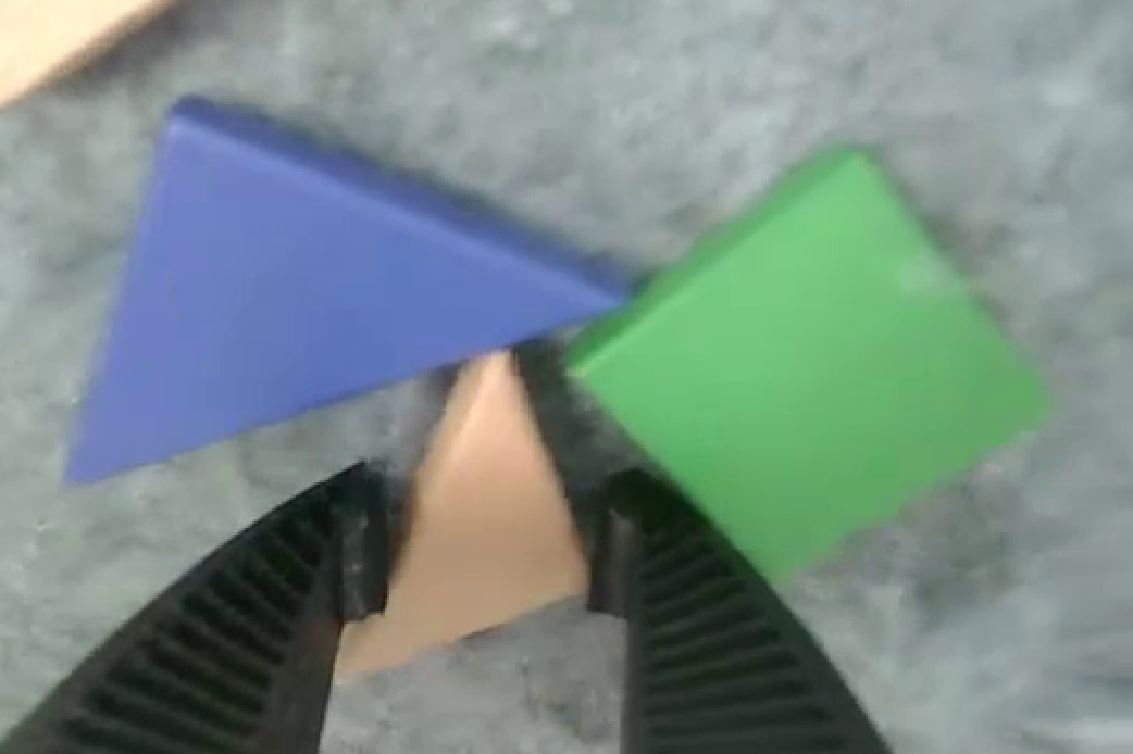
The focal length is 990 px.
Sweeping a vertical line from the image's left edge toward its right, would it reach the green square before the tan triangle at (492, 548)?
no

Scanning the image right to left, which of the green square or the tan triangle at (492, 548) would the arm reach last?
the tan triangle

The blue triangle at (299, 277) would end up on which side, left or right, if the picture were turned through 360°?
left

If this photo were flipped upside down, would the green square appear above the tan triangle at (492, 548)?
no

